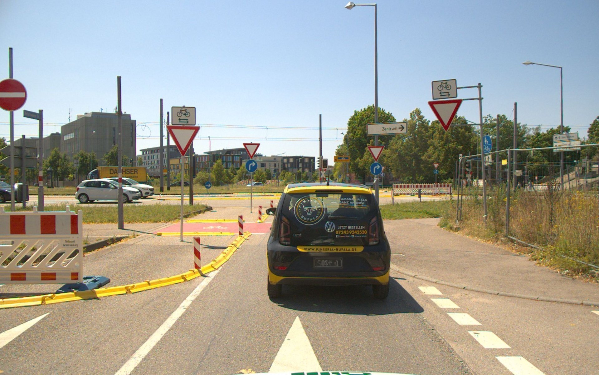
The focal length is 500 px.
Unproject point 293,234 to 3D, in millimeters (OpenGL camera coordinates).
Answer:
(-136, -575, -6134)

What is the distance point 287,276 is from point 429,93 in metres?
7.96

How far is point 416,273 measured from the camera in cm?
836

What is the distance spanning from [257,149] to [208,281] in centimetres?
1723

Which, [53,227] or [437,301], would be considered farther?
[53,227]

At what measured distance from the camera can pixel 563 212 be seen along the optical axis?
10.5m

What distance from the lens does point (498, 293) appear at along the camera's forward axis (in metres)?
6.98

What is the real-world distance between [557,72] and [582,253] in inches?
1364

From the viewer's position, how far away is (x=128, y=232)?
15.0 m

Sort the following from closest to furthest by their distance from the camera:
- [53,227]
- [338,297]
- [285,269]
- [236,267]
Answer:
[285,269], [338,297], [53,227], [236,267]

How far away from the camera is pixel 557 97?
125 ft

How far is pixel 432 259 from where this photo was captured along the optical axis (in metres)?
9.51

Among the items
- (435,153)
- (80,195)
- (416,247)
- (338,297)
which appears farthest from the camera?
(435,153)

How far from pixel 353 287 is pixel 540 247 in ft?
11.8

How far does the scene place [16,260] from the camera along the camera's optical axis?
30.4ft

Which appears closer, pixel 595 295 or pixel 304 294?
pixel 304 294

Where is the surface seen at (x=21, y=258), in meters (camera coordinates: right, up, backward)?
(-5.26, -1.31, -9.35)

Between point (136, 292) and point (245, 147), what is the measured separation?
17.8 meters

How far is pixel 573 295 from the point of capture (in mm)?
6696

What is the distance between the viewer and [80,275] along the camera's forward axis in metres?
7.23

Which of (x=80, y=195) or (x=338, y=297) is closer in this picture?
(x=338, y=297)

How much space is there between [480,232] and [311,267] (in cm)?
737

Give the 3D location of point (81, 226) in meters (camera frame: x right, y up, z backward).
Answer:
(-3.18, -0.57, -7.19)
